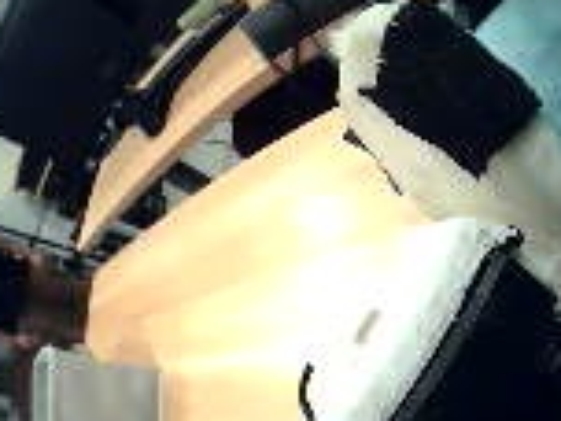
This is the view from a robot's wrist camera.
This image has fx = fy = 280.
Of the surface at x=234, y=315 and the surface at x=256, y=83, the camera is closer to the surface at x=234, y=315.
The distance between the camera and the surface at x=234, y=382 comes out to 25.9 cm.
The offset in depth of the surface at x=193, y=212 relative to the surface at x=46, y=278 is -71.1 cm.
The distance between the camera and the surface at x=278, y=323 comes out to 25.8 cm.
